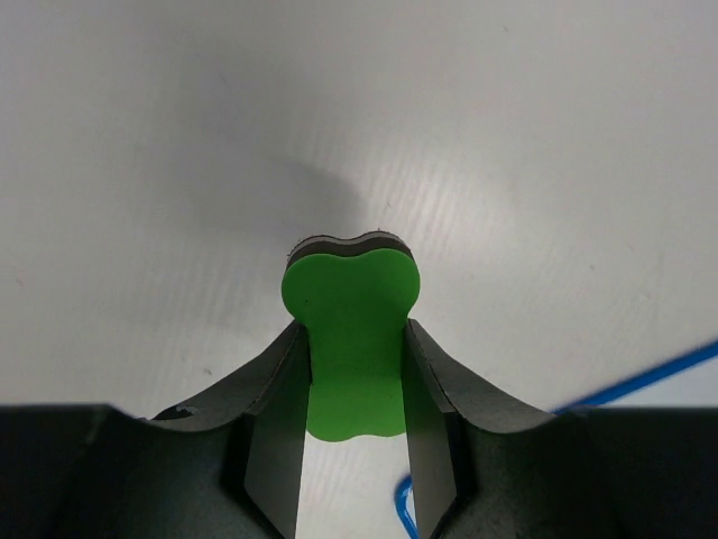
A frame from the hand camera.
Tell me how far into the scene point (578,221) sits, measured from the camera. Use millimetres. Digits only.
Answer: 201
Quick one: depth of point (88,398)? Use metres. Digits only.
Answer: 0.20
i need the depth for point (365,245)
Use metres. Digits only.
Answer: 0.13
